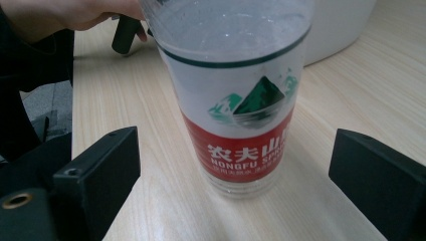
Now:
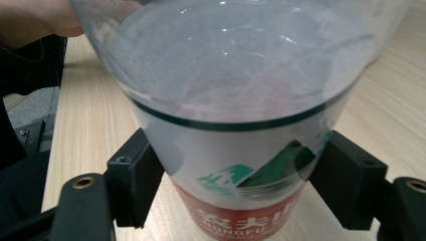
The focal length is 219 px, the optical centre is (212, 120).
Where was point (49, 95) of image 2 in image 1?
[51, 92]
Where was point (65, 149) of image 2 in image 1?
[84, 127]
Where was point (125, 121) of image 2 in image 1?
[134, 102]
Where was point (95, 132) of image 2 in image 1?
[109, 112]
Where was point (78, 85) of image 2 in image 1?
[89, 75]
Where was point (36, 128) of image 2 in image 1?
[40, 124]
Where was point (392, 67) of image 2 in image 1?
[367, 48]
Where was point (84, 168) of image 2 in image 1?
hidden
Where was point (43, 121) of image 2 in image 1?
[47, 117]
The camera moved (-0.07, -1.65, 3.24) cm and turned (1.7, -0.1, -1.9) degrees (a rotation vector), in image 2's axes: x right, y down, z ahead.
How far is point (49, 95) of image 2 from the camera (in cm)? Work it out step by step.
Match in image 1: (51, 92)
Lens distortion: small
With the camera's turn undone = (51, 92) rotated by (-1.7, 0.1, 1.9) degrees = (53, 93)
Disparity in x = 53 − 49 = 4 px, too small to triangulate
Estimated depth ≈ 129.2 cm
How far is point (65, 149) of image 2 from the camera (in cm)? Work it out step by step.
Match in image 1: (84, 127)
Lens distortion: small
With the camera's turn undone = (84, 127) rotated by (-1.7, 0.1, 1.9) degrees = (84, 129)
Disparity in y = 129 − 149 = -20 px
Pixels from centre = 129 − 120 = 9 px
Depth = (focal length × move down − pixels from centre × move ahead) / disparity = (219 × (-1.65) − 9 × 3.24) / (-20) = (-361.35 − 29.16) / (-20) = -390.51 / (-20) = 19.5 cm
